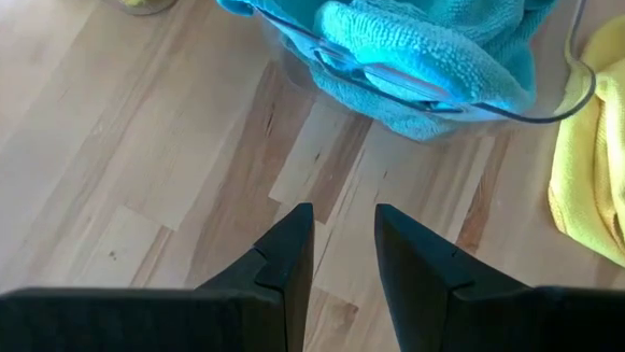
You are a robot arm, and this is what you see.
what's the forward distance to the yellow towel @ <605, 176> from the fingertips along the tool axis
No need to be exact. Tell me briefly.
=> 5 inches.
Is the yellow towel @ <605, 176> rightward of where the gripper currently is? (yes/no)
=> Yes
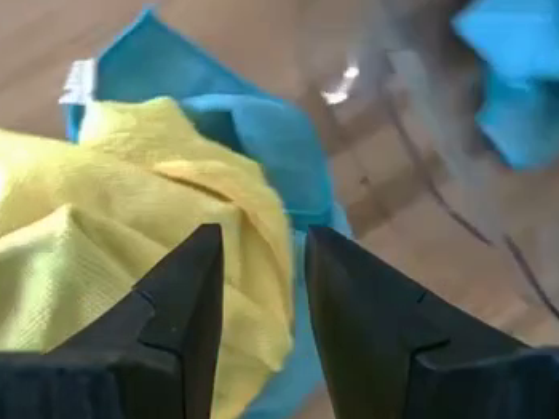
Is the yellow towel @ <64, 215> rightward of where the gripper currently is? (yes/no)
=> No
